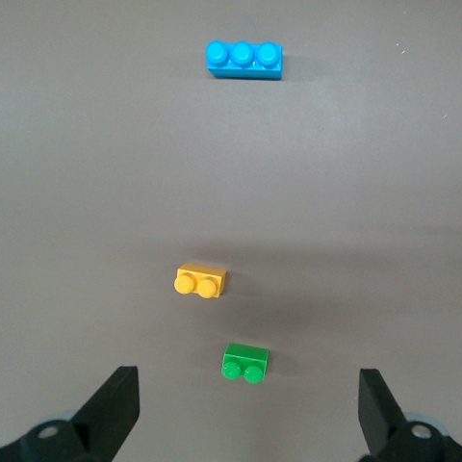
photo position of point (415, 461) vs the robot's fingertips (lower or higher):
lower
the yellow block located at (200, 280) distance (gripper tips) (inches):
14.1
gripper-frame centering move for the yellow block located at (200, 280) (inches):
left: 3.6 / down: 1.2
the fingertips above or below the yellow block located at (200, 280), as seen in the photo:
below
